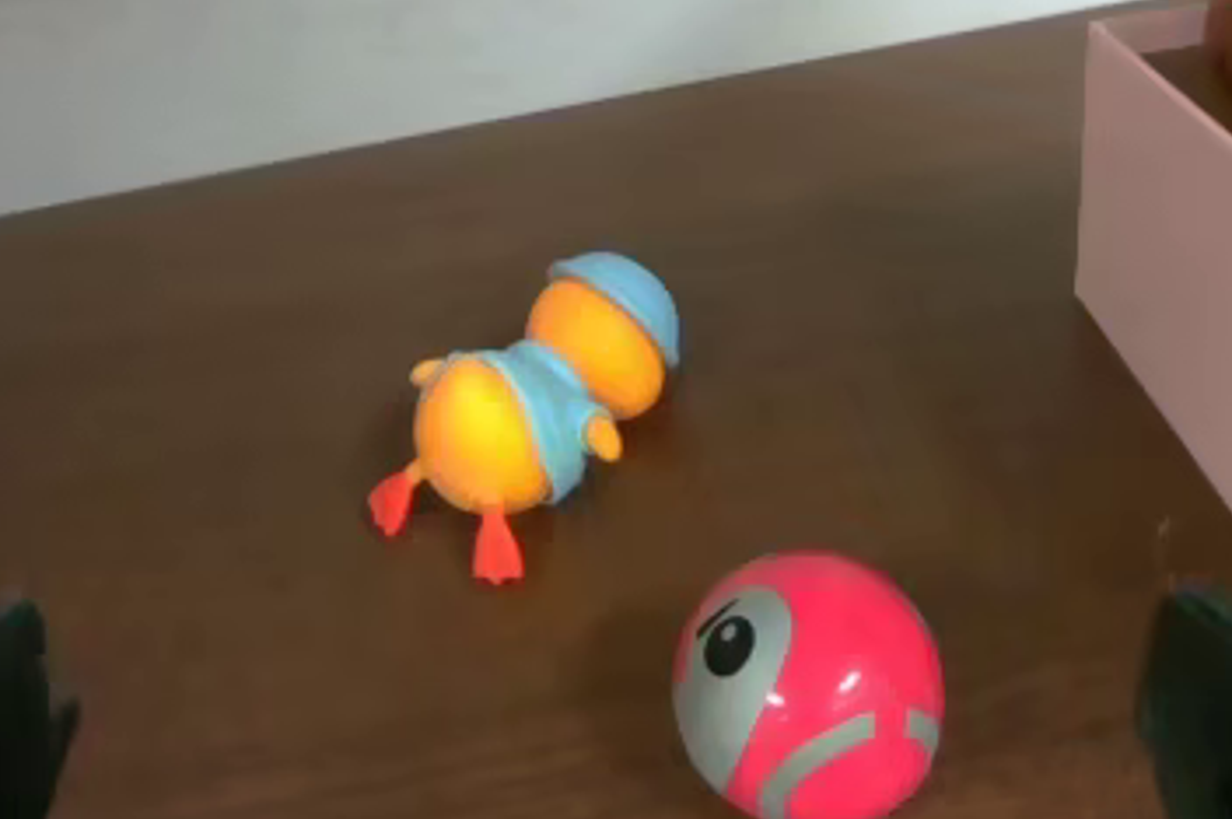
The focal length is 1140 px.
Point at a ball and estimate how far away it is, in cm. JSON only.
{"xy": [806, 687], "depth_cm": 22.5}
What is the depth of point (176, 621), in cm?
34.4
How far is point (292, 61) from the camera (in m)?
0.61
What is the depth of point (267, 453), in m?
0.41
